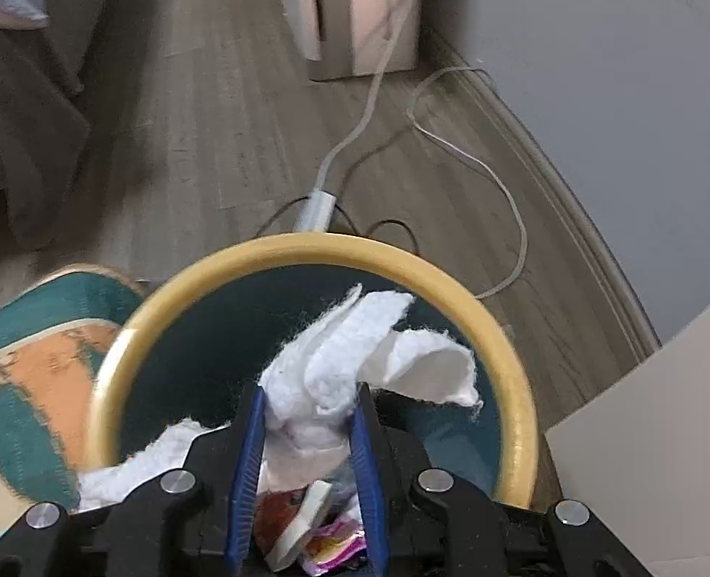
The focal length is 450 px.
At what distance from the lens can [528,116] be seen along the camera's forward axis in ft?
2.05

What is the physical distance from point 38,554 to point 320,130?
30.29 inches

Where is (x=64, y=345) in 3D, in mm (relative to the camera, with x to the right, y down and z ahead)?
(-212, 42, 274)

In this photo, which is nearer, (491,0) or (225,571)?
(225,571)

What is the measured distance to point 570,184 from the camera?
57.5 centimetres

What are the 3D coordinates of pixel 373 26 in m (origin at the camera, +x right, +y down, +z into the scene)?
(0.048, -0.502, 0.752)

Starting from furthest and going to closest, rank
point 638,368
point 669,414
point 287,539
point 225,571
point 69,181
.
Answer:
1. point 69,181
2. point 287,539
3. point 638,368
4. point 669,414
5. point 225,571

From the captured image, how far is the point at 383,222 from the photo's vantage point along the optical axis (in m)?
0.64

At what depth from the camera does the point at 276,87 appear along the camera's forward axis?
0.83 meters

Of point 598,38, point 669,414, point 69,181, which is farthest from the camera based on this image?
point 69,181

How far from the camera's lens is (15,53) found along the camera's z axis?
46.7 cm

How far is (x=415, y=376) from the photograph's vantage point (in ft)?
0.37

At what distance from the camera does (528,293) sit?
0.57 meters

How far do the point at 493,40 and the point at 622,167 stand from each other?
335 millimetres

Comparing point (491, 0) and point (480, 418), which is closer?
point (480, 418)

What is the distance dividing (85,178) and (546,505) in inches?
35.17

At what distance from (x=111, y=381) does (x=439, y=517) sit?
0.22 metres

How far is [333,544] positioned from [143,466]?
0.924 ft

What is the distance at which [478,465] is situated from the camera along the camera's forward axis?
0.26m

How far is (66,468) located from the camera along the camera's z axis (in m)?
0.23

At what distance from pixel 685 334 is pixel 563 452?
0.768ft

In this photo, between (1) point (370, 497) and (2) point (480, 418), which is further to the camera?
(2) point (480, 418)

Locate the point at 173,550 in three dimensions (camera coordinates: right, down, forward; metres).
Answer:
(-0.027, 0.041, 0.057)
